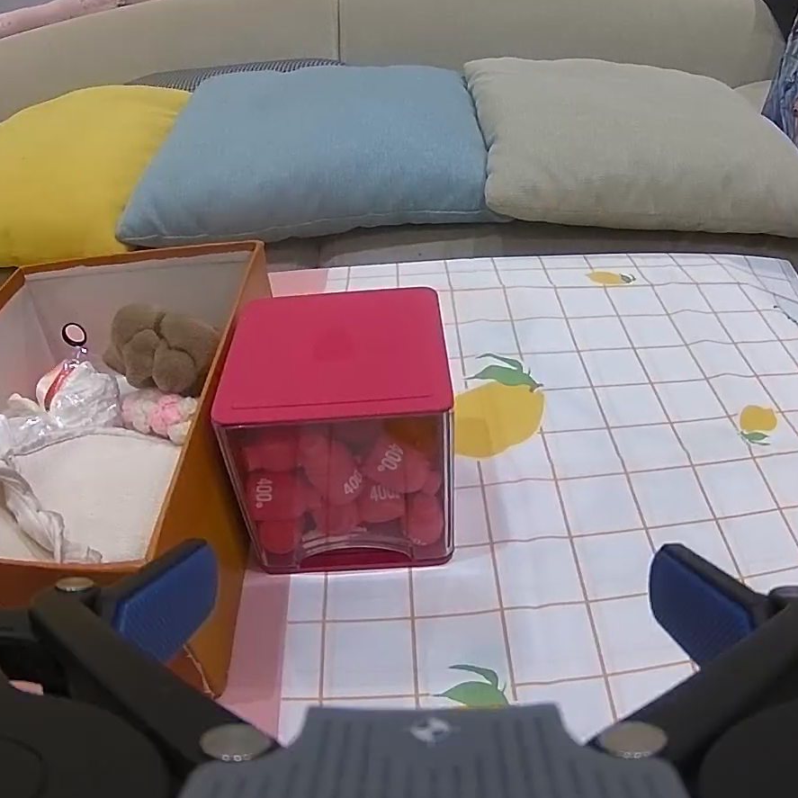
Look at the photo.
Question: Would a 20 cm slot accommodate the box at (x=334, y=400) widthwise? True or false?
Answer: true

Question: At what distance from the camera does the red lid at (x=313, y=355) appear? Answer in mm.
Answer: ~350 mm

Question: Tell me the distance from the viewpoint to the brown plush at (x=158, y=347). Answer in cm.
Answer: ~39.7 cm

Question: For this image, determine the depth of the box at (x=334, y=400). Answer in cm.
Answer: ~32.0 cm

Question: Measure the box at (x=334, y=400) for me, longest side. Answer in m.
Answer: ~0.162 m

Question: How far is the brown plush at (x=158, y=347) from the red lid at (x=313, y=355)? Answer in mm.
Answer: ~119 mm

